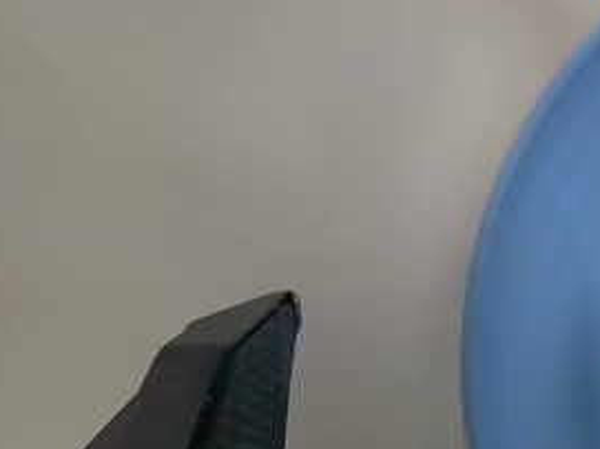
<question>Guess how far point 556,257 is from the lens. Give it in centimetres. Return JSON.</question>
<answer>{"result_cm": 15.2}</answer>
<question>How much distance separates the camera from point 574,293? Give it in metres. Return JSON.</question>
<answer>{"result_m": 0.152}</answer>
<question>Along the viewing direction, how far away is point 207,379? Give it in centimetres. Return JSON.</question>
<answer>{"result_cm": 7.8}</answer>
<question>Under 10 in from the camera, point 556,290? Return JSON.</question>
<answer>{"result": true}</answer>
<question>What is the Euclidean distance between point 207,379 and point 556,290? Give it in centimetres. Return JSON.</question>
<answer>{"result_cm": 9.1}</answer>
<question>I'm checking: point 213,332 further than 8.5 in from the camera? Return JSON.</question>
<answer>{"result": false}</answer>
